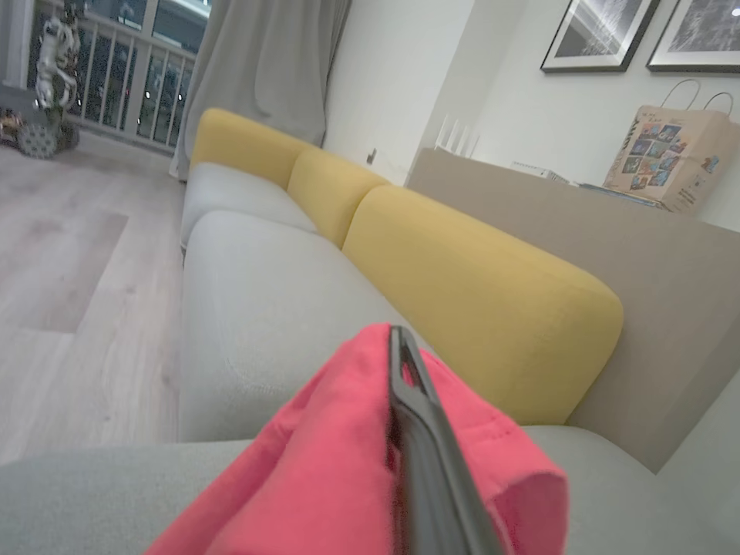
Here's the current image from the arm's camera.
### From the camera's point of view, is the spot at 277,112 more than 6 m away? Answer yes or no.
no

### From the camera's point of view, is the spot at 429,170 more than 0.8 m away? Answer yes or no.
yes

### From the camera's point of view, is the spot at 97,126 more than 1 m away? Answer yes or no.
yes

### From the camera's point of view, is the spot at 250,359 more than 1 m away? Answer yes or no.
no

